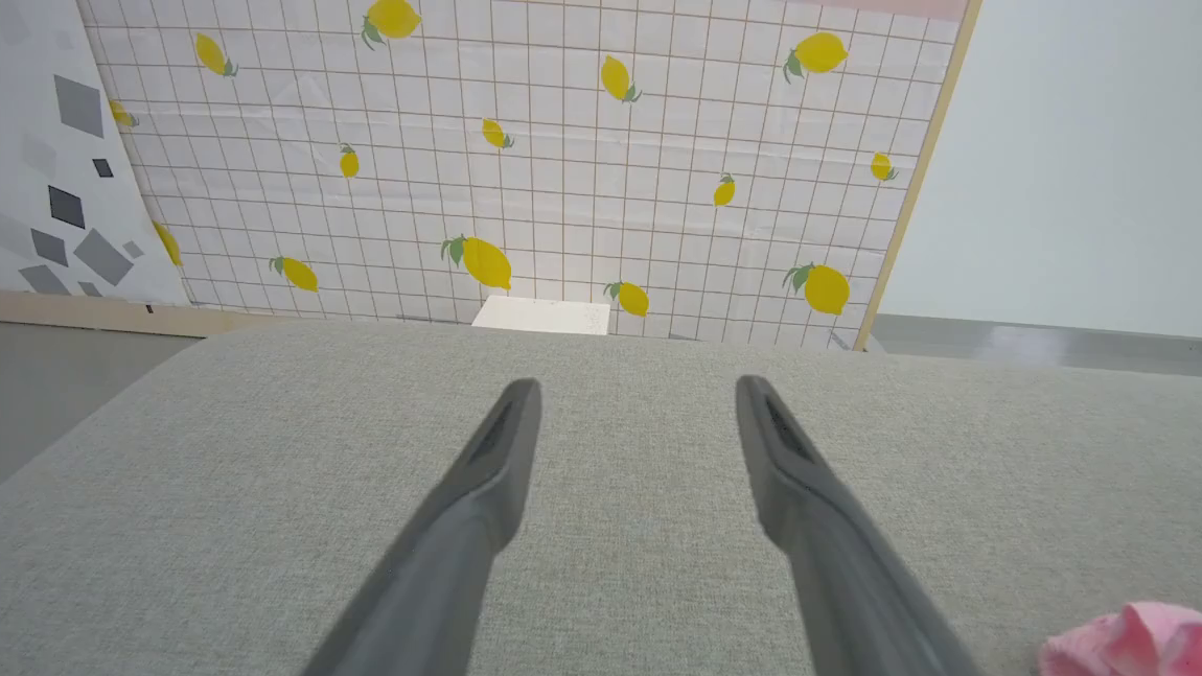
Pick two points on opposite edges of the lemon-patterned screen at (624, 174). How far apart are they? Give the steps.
True size ≈ 124.5 cm
Endpoints: (136, 174), (921, 174)
Size in pixels = 921 − 136 = 785 px
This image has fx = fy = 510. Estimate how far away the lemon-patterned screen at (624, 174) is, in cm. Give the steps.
Depth = focal length × true size / size in pixels = 510 × 124.5 / 785 = 80.9 cm
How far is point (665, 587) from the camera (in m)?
0.21
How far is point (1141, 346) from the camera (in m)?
1.10
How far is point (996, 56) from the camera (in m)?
0.82
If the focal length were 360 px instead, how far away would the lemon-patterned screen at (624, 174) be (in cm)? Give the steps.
Depth = focal length × true size / size in pixels = 360 × 124.5 / 785 = 57.1 cm
